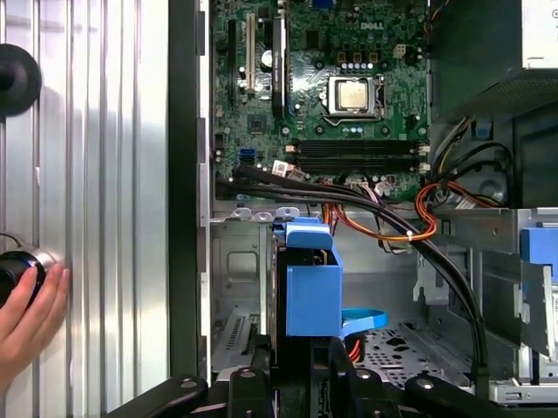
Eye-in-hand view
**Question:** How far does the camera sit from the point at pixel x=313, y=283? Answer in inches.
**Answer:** Approximately 4.8 inches.

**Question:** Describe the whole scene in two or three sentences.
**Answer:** An open desktop computer case is seen from above, with a green circuit board at the top and black and orange cables running across the middle. A black gripper reaches in from the bottom near some blue parts. On the left, a person's hand holds a dark round object over a ridged silver surface.

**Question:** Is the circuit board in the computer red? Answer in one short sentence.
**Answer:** No, the circuit board is green.

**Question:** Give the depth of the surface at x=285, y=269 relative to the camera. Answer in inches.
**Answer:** It's 5.1 inches away.

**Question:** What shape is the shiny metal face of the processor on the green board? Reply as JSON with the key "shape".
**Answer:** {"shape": "square"}

